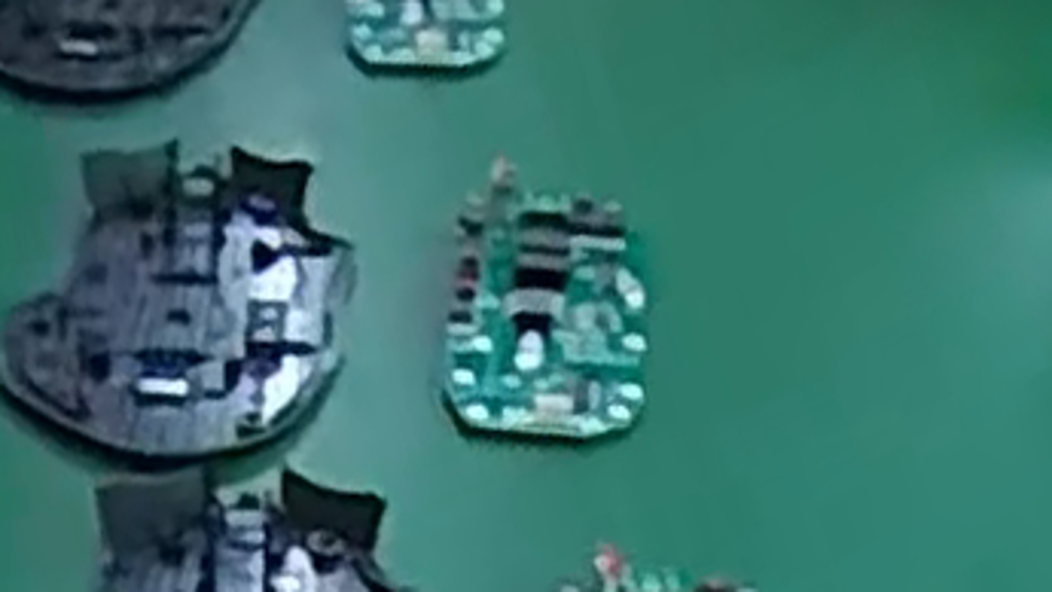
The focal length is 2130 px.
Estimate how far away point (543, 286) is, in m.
0.49
